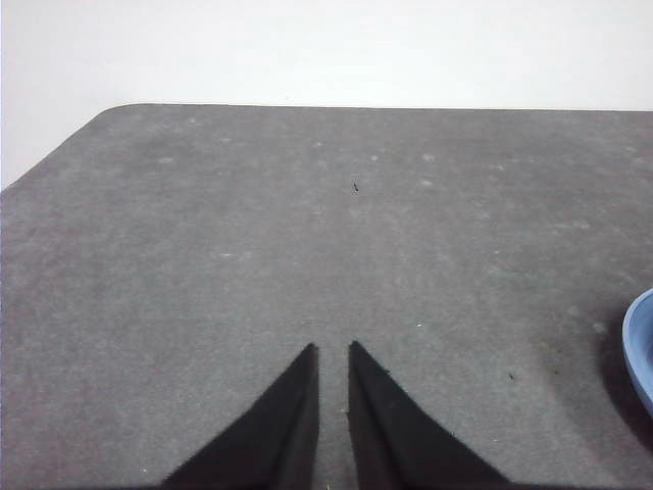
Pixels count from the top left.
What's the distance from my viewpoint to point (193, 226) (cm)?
It's roughly 41.6 centimetres from the lens.
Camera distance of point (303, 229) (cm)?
I'd estimate 41.5 centimetres.
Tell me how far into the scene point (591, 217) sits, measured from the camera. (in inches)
That's 17.4 inches.
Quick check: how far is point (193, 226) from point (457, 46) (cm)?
Around 49.7 centimetres.
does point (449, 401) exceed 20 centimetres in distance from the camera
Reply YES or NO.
YES.
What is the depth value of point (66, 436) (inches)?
Its depth is about 9.3 inches.
